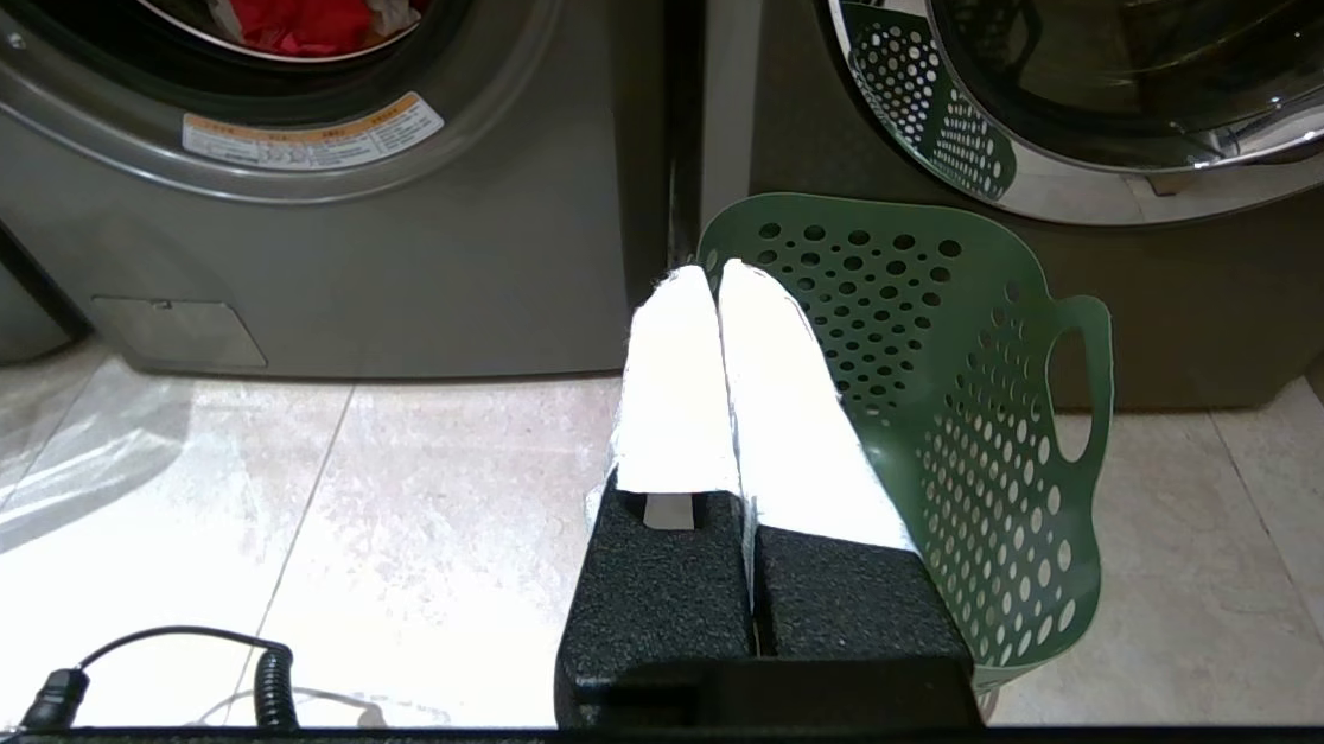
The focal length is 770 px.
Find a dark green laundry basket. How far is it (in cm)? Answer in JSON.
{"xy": [915, 279], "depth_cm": 70.6}
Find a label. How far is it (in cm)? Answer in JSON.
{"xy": [341, 146], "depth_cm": 70.0}
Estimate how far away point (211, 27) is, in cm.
78.2
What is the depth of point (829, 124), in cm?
61.6
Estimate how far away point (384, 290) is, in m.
0.803
